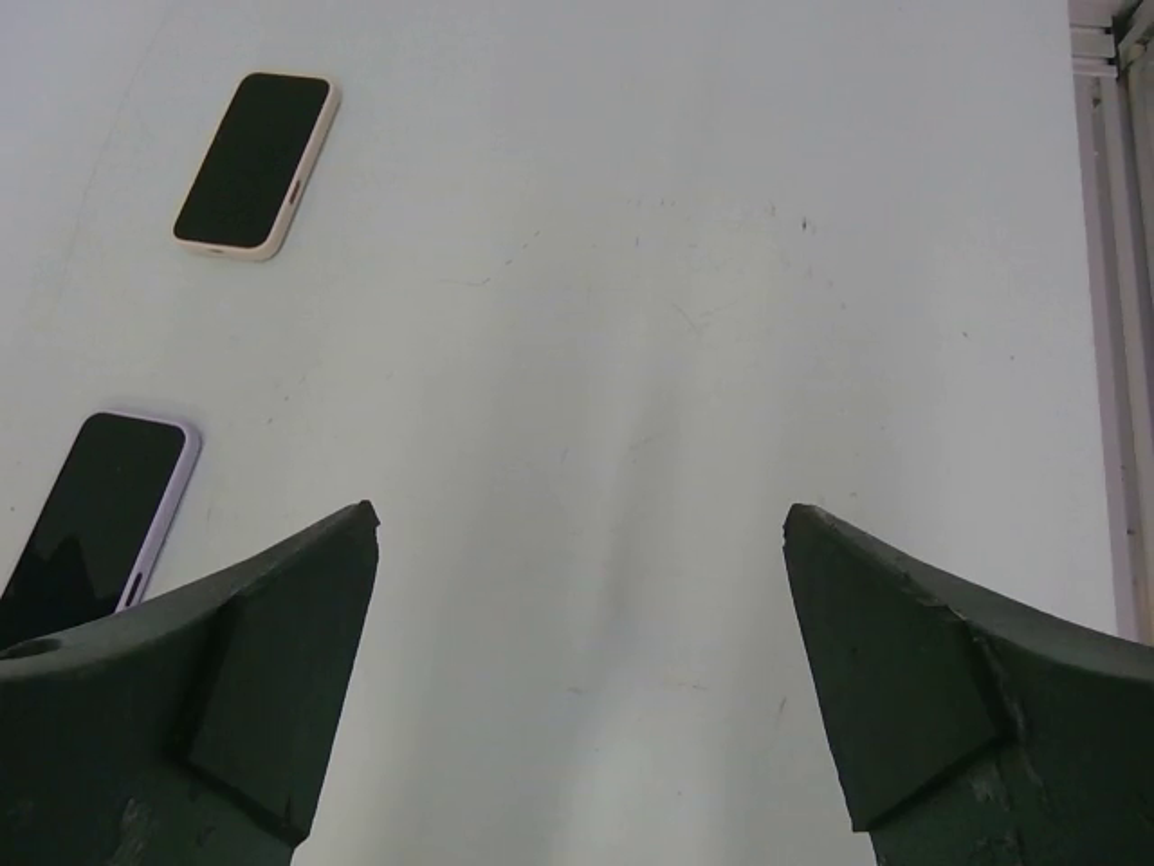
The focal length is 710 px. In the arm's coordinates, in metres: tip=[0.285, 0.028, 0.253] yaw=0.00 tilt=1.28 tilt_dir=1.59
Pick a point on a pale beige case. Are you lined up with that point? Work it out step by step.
Pale beige case: at (249, 253)
Going straight down, the gripper lands at: (613, 644)
Offset right in the picture ≈ -0.229 m
Offset up in the picture ≈ 0.243 m
Picture right, in the arm's axes = (cos(yaw), sin(yaw)) = (cos(0.00), sin(0.00)) = (1.000, 0.000)
Picture up, in the arm's axes = (-sin(yaw), cos(yaw)) = (0.000, 1.000)
Move = offset right × picture right + offset up × picture up = -0.229 × (1.000, 0.000) + 0.243 × (0.000, 1.000) = (-0.229, 0.243) m
New position = tip + move = (0.285, 0.028) + (-0.229, 0.243) = (0.056, 0.271) m
Length of the move = √((-0.229)² + 0.243²) = 0.334 m
Lined up (within 0.02 m)? 0.334 ≥ 0.02, so no
